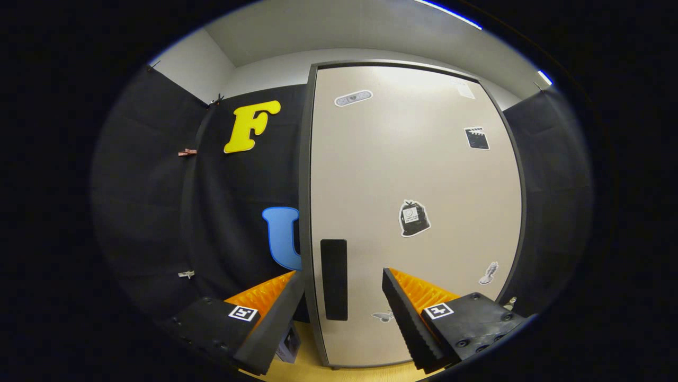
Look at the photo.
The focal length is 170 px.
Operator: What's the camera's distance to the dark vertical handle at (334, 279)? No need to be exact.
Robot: 24 cm or so.
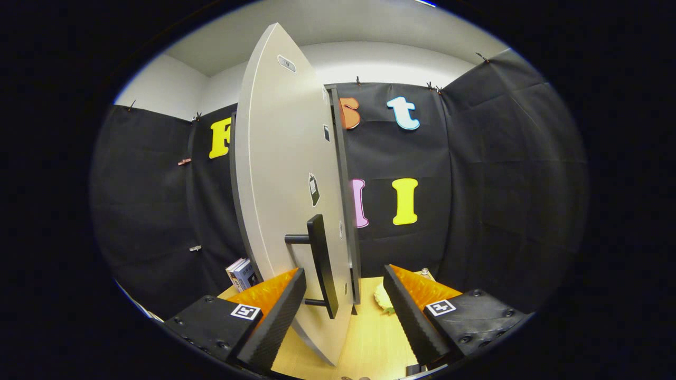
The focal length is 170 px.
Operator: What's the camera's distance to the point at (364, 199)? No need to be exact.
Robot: 96 cm or so.
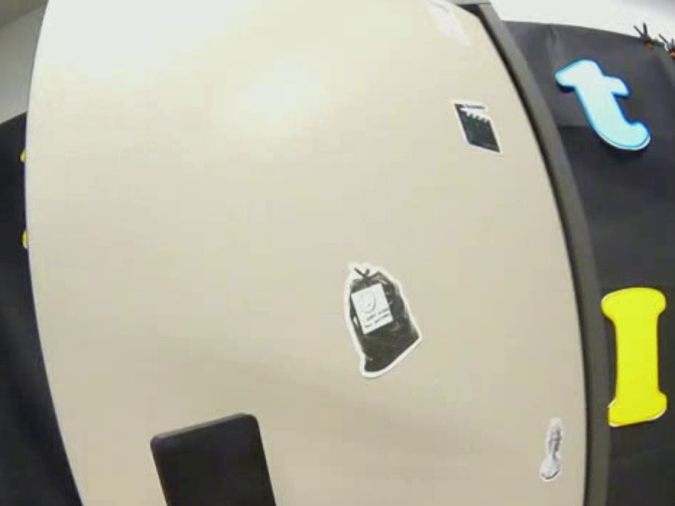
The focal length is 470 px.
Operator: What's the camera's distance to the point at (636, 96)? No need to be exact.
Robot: 86 cm or so.
